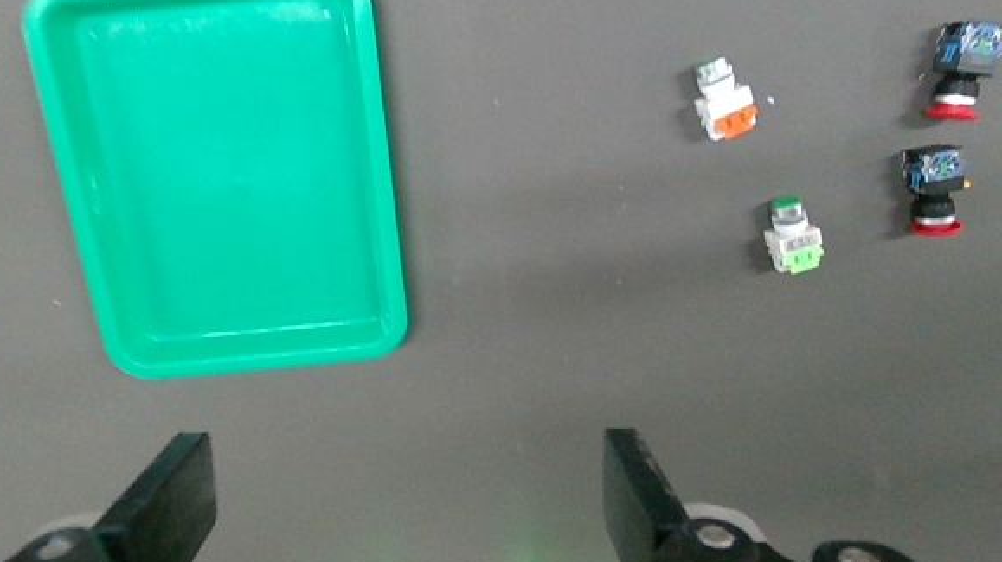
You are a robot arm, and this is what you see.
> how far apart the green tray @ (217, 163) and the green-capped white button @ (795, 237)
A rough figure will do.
498 mm
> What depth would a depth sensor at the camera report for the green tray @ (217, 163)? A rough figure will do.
563 mm
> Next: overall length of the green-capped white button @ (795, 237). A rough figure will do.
66 mm
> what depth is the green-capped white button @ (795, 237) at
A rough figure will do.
576 mm
